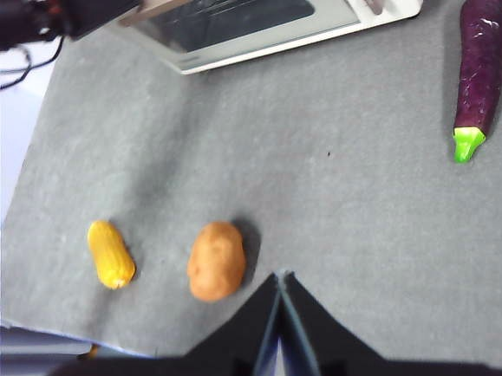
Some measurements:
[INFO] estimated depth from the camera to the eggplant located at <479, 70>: 34.5 cm
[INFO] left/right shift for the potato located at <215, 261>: 7.5 cm left
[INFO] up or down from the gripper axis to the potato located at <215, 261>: Down
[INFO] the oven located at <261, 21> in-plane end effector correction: 2.6 cm left, 10.9 cm up
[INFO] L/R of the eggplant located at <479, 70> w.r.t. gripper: Right
